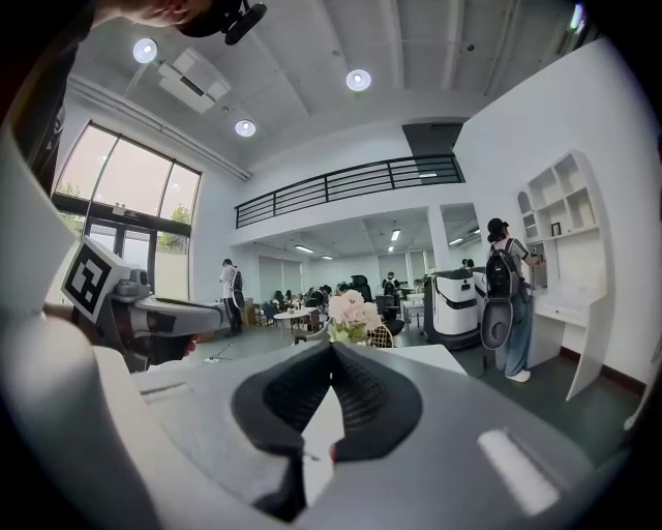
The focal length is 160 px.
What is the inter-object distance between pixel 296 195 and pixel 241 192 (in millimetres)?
2422

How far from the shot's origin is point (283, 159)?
423.3 centimetres

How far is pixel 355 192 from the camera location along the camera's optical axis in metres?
3.50

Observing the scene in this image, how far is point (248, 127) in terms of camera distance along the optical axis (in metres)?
3.07

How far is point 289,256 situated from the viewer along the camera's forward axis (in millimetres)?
6369

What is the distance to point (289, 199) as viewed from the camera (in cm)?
400.8

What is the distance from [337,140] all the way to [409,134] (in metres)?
2.15

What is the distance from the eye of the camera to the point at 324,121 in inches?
147.98

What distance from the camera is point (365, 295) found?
2219 mm

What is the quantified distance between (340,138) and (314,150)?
32.05 inches

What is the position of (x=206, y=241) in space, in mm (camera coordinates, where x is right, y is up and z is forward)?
(-3546, 619, 3721)

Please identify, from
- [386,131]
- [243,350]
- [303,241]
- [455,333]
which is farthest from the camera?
[303,241]

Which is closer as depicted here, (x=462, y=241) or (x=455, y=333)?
(x=455, y=333)

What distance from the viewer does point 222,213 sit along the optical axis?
4.23 meters

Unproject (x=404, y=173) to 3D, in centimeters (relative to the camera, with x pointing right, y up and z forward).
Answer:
(170.8, 210.1, 315.6)

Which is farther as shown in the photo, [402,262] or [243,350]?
[402,262]

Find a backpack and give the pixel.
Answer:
(504, 285)

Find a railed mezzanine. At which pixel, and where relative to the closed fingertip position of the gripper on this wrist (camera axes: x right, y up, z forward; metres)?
(341, 181), offset (0.261, 2.082, 3.504)

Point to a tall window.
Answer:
(124, 197)

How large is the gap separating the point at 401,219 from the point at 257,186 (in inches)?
180.58
